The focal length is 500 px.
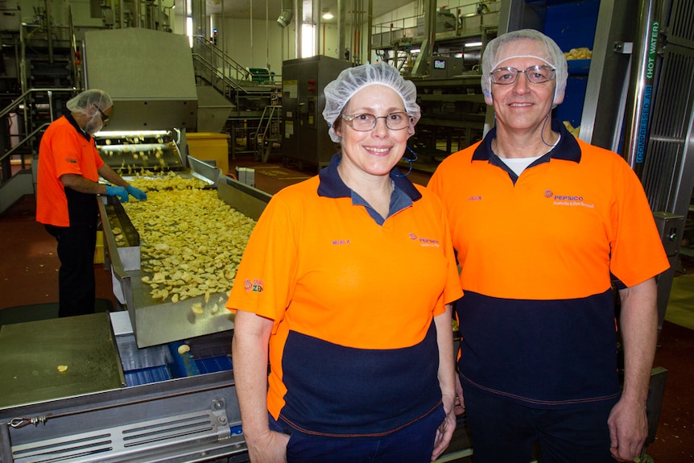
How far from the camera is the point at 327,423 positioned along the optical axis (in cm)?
115

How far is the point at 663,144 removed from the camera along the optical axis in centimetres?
205

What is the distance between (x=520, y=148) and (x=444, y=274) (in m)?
0.48

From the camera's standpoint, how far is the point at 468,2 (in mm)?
14828

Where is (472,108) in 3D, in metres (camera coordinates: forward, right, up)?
(8.76, 2.23, 2.18)

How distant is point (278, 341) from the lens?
1210 millimetres

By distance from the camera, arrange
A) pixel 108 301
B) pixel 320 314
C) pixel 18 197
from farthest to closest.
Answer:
pixel 18 197 > pixel 108 301 > pixel 320 314

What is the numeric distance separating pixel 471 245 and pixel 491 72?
0.53 metres

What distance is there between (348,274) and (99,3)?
1185 centimetres

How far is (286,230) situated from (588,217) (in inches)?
32.1

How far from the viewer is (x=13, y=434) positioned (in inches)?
53.4

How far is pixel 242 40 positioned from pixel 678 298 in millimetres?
17194

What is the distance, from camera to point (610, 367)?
4.53ft

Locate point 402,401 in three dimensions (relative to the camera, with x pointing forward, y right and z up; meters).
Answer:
(1.19, 0.13, -0.41)

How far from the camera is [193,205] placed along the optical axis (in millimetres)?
3666

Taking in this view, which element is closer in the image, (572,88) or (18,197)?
(572,88)

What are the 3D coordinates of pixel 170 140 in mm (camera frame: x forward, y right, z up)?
(5219, -1862, 959)

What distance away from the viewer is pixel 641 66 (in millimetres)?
1632

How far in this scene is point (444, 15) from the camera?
41.4 ft

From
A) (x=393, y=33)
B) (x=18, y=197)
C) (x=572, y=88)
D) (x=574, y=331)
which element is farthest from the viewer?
(x=393, y=33)

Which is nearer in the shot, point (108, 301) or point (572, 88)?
point (572, 88)

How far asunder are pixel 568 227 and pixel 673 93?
3.71 feet

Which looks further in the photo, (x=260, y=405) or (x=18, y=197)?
(x=18, y=197)
